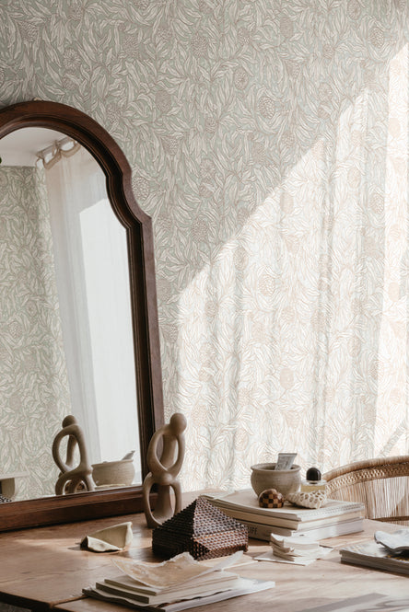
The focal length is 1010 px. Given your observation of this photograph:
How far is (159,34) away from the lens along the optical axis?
2837mm

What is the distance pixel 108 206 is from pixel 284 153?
0.72 metres

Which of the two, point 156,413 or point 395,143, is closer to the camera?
point 156,413

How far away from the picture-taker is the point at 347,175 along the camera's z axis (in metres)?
3.34

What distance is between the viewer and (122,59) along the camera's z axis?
9.03 ft

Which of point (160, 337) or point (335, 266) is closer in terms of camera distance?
point (160, 337)

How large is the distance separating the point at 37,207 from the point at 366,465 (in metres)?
1.16

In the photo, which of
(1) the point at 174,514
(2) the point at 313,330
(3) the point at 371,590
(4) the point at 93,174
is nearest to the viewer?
(3) the point at 371,590

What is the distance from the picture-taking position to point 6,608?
2.48 metres

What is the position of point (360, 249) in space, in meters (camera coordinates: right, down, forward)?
(0.52, -0.19, 3.39)

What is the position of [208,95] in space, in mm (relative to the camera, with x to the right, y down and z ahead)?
(12, -609, 2958)

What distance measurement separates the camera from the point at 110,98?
2.72 m

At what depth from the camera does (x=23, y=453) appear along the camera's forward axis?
7.91ft

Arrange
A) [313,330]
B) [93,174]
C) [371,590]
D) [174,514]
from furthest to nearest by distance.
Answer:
[313,330], [93,174], [174,514], [371,590]

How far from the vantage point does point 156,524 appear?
235 cm

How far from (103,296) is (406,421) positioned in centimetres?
139

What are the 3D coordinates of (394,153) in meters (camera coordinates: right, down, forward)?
(0.65, -0.52, 3.50)

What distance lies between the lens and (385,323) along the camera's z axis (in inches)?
137

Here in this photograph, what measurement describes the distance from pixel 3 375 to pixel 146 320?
452 mm

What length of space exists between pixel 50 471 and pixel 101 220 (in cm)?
66

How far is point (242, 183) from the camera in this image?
3.05 m

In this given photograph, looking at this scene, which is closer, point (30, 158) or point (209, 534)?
point (209, 534)

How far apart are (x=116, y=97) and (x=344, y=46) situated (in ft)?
3.08
